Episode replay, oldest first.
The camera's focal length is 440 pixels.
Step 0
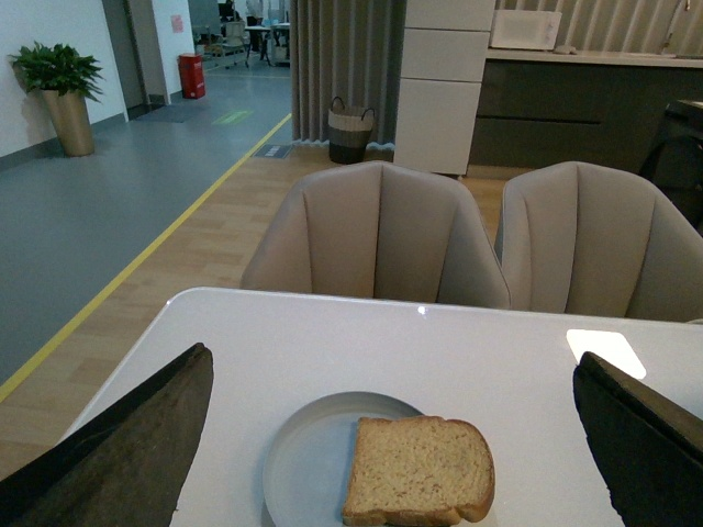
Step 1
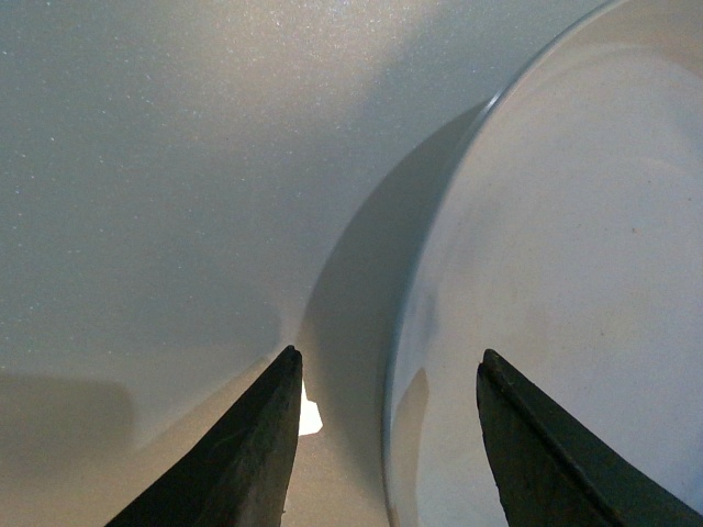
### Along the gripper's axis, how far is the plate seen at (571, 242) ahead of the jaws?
1.4 inches.

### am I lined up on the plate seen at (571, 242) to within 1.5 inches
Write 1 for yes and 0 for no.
0

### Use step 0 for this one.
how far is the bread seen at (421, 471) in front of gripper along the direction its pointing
6.4 inches.

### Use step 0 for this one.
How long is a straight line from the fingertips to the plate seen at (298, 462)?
13.8 inches.

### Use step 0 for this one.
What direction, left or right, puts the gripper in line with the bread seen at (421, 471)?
Right.

